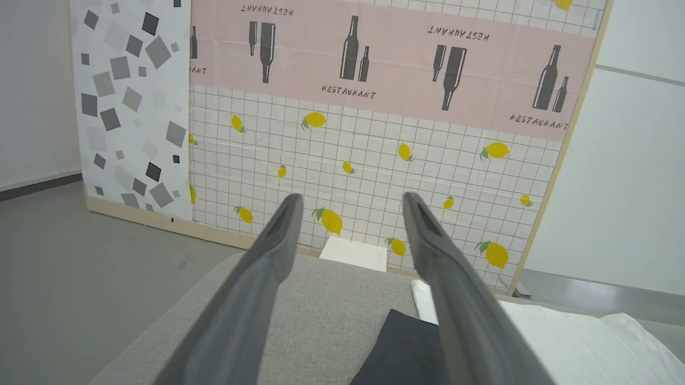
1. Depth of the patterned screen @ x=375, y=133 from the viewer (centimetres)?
87.6 centimetres
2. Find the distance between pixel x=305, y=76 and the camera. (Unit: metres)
0.864 metres
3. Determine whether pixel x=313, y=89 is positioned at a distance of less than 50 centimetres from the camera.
No
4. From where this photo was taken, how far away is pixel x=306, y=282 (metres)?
0.409 metres
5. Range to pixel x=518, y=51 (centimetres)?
75.2 centimetres
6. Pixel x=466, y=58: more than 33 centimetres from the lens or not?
Yes
